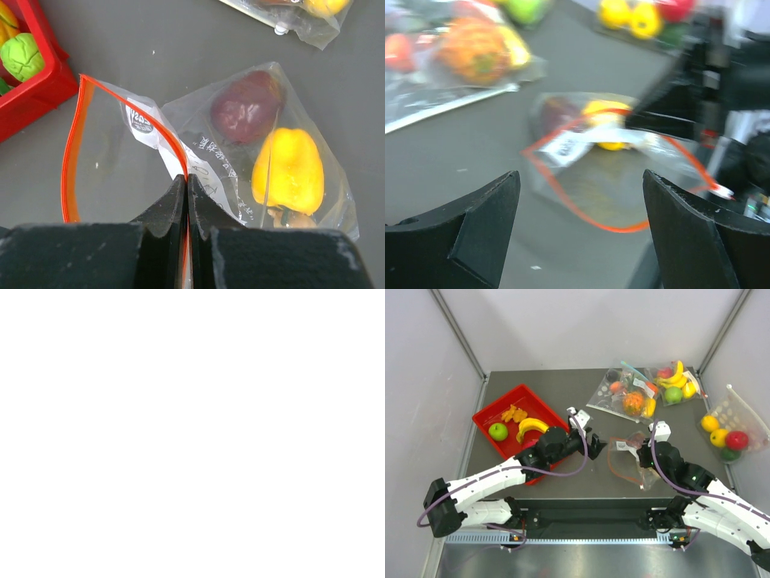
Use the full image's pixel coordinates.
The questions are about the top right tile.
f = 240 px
Is point [455, 249] nearer to the camera than point [622, 170], or the other way round?
(A) point [622, 170] (B) point [455, 249]
(B)
Camera distance of the bag located at [594, 189]?
(A) 39.9 centimetres (B) 20.0 centimetres
(A)
At what distance from the camera does point [416, 142] appear?
(A) 18.6 centimetres (B) 39.2 centimetres (C) 8.8 centimetres
(B)
How far from the camera would you say point [570, 264] is?
(A) 66.5 centimetres (B) 34.0 centimetres
(B)
Can you tell me which is farther away, point [503, 67] or point [721, 64]?
(A) point [721, 64] (B) point [503, 67]
(B)
How far does point [441, 157] lie from the point of view of this shot?
(A) 38.6 centimetres (B) 4.2 centimetres (C) 18.4 centimetres (D) 8.8 centimetres
(A)
